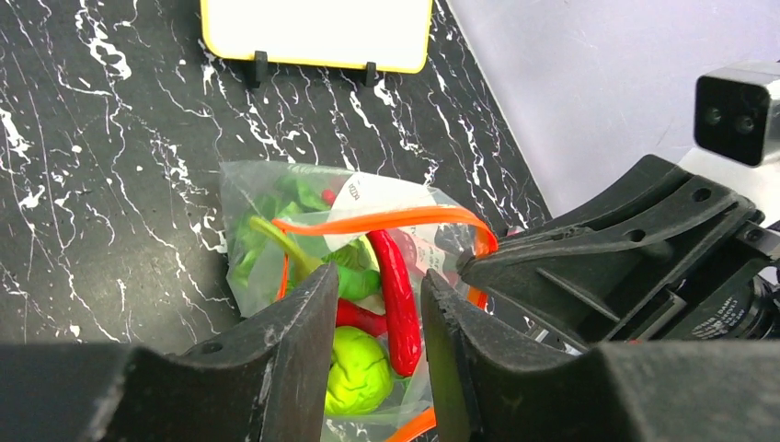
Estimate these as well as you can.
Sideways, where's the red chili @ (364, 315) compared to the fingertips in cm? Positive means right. -1.1
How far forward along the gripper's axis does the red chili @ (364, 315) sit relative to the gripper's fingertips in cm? 5.0
